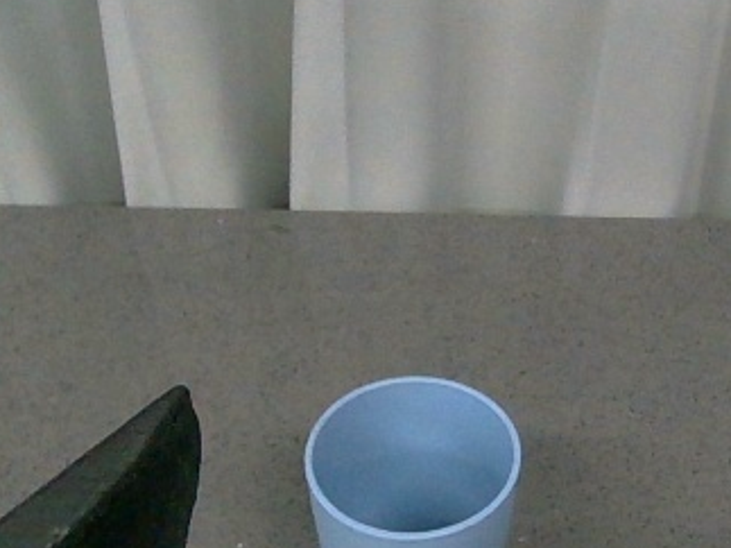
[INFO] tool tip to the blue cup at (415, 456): 11.4 in
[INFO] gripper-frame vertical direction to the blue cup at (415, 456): down
